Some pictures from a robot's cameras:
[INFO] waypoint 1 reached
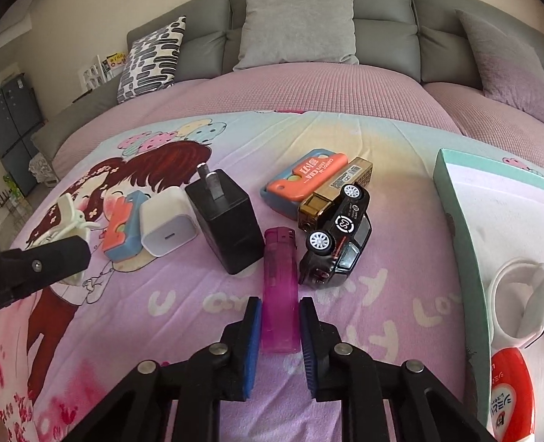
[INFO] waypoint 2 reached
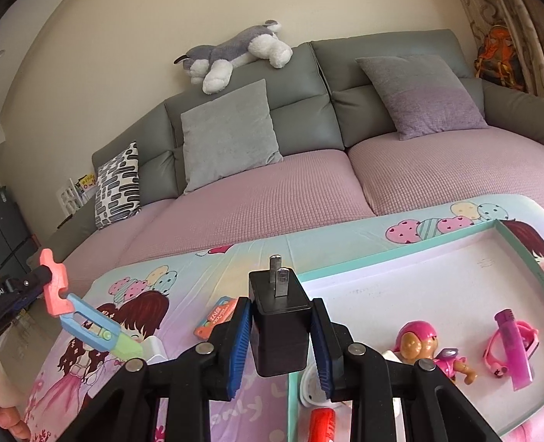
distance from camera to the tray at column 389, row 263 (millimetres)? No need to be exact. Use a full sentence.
The distance between the camera and the tray at column 389, row 263 comes out to 257 mm.
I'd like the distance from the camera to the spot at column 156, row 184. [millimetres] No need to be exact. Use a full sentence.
The distance from the camera to the spot at column 156, row 184 is 1110 mm.
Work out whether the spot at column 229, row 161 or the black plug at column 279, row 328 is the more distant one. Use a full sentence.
Depth comparison of the spot at column 229, row 161 and the black plug at column 279, row 328: the farther is the spot at column 229, row 161.
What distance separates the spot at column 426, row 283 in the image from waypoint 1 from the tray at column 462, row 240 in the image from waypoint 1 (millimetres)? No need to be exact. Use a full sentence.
The spot at column 426, row 283 in the image from waypoint 1 and the tray at column 462, row 240 in the image from waypoint 1 sit about 35 mm from each other.
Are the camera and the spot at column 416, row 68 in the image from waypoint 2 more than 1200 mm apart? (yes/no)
no
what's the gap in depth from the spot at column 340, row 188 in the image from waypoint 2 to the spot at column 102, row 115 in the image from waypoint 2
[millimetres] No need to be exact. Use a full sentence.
The depth of the spot at column 102, row 115 in the image from waypoint 2 minus the depth of the spot at column 340, row 188 in the image from waypoint 2 comes out to 776 mm.
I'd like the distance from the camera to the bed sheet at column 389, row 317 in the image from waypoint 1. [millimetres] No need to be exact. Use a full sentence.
Looking through the camera, the bed sheet at column 389, row 317 in the image from waypoint 1 is about 109 mm away.
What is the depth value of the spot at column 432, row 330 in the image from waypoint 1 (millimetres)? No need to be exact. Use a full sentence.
The distance between the lens and the spot at column 432, row 330 in the image from waypoint 1 is 96 mm.
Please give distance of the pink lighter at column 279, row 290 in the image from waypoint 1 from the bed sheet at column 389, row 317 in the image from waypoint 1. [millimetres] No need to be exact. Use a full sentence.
Measured point to point, the pink lighter at column 279, row 290 in the image from waypoint 1 and the bed sheet at column 389, row 317 in the image from waypoint 1 are 62 mm apart.
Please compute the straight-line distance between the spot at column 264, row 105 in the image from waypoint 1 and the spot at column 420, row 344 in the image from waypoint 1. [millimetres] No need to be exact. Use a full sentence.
In the real scene, the spot at column 264, row 105 in the image from waypoint 1 and the spot at column 420, row 344 in the image from waypoint 1 are separated by 396 mm, point to point.
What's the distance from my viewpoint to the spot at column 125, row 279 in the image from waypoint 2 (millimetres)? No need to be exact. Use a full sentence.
The z-distance from the camera to the spot at column 125, row 279 in the image from waypoint 2 is 483 mm.
